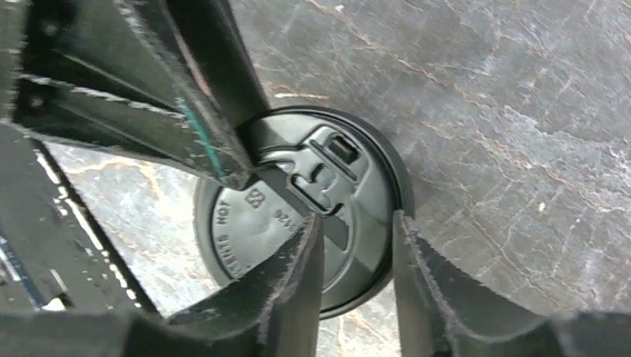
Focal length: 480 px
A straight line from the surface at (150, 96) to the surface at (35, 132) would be 39 mm long.
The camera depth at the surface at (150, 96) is 166 mm.
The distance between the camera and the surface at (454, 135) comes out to 273 mm.
